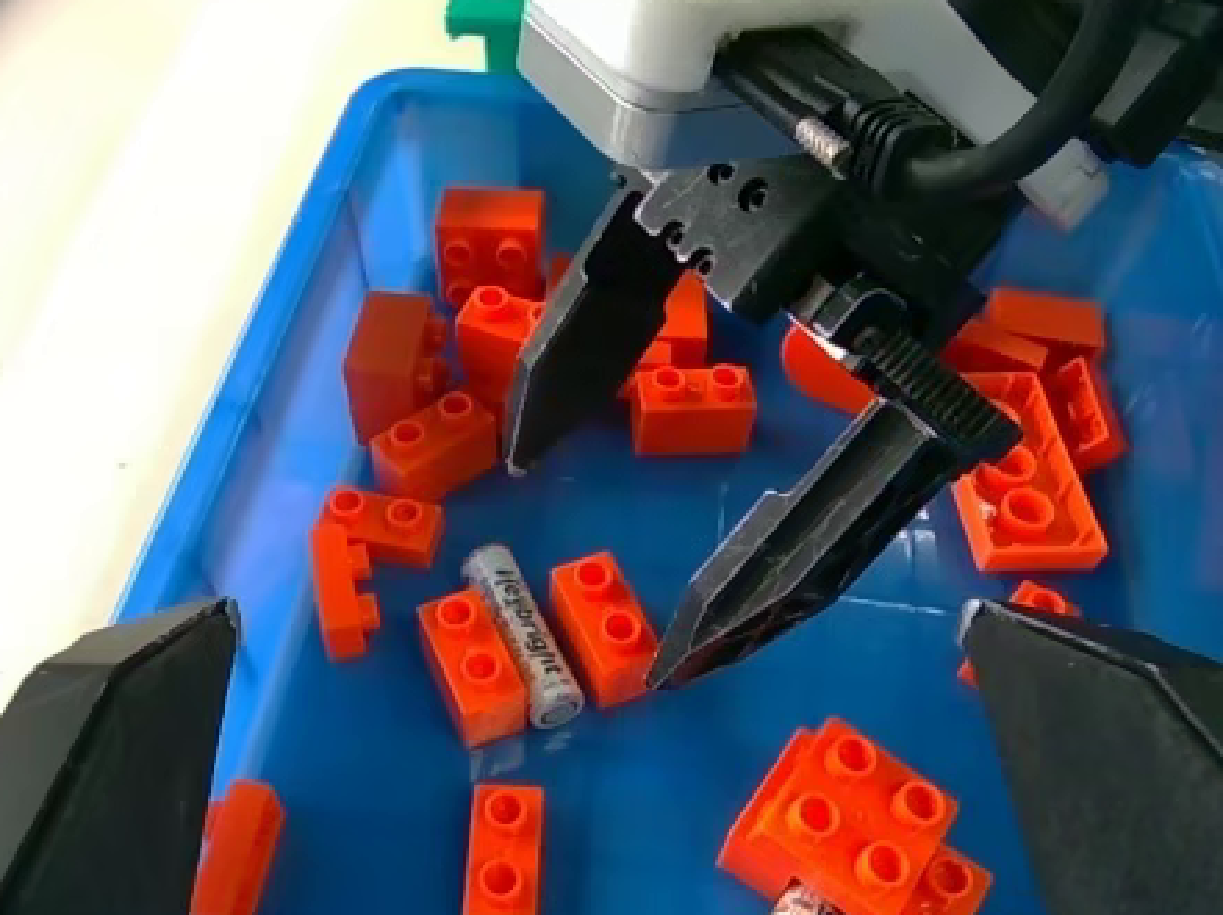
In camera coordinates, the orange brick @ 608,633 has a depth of 9 inches.
